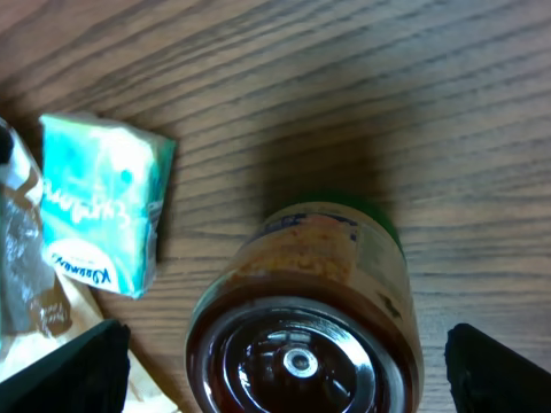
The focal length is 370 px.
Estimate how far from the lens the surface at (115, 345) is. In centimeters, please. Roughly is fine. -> ~9 cm
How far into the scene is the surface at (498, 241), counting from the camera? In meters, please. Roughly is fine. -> ~0.15 m
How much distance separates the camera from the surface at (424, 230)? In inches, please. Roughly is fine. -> ~6 in
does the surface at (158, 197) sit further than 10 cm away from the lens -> yes
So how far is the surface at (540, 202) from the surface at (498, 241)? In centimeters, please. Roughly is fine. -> ~2 cm
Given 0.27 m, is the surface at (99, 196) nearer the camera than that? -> yes
